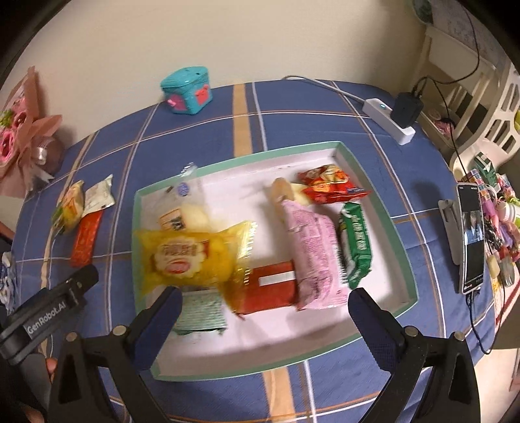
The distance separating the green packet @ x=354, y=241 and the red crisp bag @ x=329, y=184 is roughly 6.5 centimetres.
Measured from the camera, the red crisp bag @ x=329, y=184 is 19.6 centimetres away.
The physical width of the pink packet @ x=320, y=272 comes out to 4.4 centimetres.
